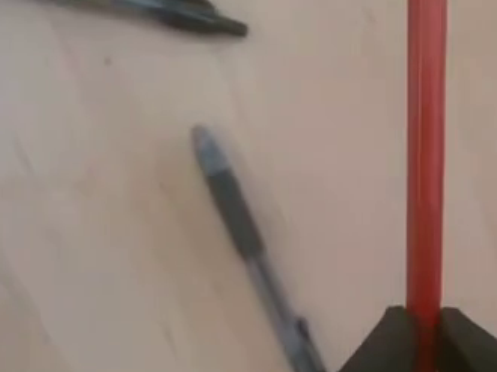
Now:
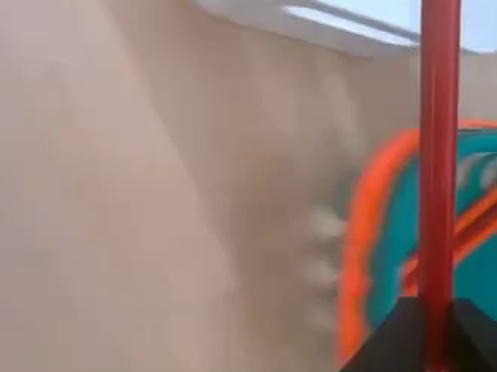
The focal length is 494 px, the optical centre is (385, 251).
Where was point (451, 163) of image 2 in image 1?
moved
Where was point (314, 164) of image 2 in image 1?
out of view
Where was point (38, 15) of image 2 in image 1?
out of view
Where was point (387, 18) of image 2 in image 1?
out of view
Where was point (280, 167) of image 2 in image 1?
out of view
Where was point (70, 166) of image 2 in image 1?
[468, 116]
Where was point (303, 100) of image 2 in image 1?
out of view
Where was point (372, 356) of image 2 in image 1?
on the gripper
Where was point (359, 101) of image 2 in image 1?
out of view
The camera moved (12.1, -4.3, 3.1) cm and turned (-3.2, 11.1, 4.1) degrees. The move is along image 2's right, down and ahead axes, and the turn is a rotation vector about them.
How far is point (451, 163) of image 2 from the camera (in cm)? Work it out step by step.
Match in image 1: it moved, so can't triangulate
Depth ≈ 9.2 cm
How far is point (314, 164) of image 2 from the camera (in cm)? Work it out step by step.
Match in image 1: out of view, so can't triangulate
Depth ≈ 26.4 cm
